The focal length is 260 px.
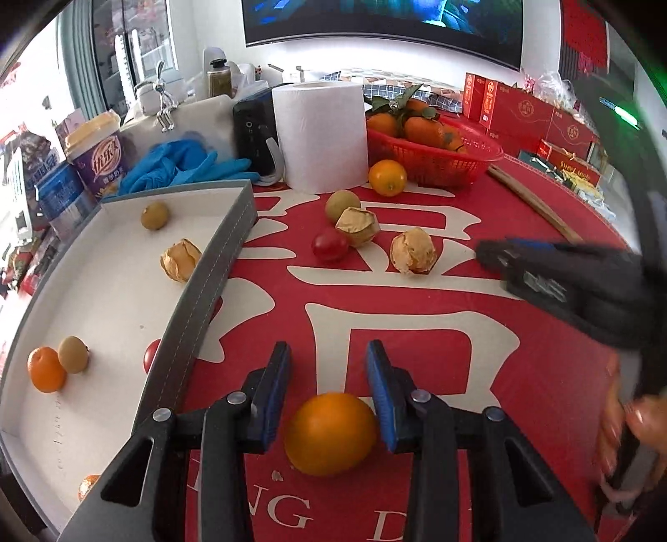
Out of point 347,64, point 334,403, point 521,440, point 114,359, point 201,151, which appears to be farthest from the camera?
point 347,64

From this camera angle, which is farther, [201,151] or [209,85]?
[201,151]

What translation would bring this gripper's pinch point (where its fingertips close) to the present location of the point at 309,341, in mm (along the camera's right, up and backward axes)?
(-9, 4, -4)

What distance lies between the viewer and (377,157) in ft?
0.757

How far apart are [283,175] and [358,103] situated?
0.101 metres

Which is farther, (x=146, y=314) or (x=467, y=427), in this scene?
(x=146, y=314)

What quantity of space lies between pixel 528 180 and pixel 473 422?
1.235ft

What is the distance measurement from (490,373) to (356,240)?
11.8 cm

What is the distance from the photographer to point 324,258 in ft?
0.533

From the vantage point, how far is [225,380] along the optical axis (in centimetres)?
12.0

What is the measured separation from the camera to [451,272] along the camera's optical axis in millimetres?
161

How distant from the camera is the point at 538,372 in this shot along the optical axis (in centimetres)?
10.9

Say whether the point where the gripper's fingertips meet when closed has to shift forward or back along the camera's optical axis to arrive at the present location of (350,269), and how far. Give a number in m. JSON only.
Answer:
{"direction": "forward", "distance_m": 0.034}

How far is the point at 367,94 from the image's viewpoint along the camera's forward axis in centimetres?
114.0

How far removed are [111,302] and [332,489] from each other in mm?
201

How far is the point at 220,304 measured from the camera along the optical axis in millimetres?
151

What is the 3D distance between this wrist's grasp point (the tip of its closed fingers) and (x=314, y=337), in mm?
11

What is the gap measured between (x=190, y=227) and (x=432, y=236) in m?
0.204

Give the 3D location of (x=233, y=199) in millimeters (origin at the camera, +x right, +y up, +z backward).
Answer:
(-77, 70, -192)

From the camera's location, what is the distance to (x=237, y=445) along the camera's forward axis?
0.058 m

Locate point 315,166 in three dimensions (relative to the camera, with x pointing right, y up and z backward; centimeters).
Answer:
(-1.0, 10.2, -20.5)

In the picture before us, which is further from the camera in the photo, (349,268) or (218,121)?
(218,121)

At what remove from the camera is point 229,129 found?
21.3 centimetres

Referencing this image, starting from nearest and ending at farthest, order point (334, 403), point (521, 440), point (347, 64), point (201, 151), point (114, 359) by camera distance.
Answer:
point (521, 440), point (334, 403), point (114, 359), point (201, 151), point (347, 64)

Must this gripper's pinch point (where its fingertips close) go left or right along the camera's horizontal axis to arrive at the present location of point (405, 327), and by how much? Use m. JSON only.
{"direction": "right", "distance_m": 0.044}

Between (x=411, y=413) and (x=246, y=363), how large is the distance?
89 millimetres

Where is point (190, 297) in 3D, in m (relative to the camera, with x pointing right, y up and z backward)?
(-0.071, -0.006, -0.119)
